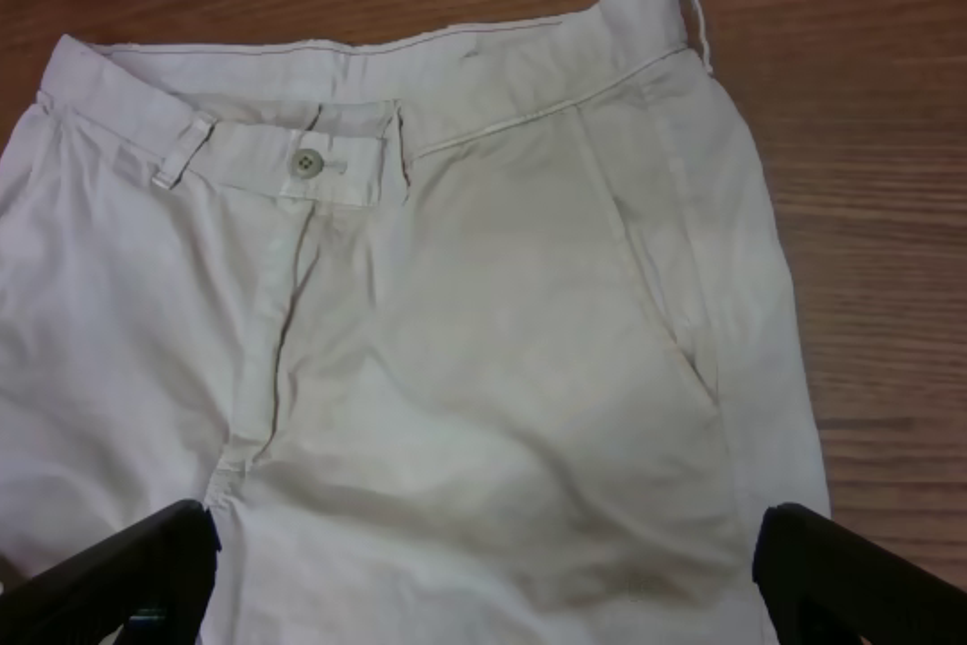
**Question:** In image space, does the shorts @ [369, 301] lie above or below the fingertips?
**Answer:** Above

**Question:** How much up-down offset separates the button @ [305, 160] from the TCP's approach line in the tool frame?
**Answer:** Up 15 mm

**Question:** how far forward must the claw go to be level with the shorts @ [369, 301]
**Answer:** 223 mm

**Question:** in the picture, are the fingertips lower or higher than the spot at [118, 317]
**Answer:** Lower

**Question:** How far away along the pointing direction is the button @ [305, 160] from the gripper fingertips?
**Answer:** 279 mm

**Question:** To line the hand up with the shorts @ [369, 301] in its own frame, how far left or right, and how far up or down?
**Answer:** Left 65 mm, down 53 mm

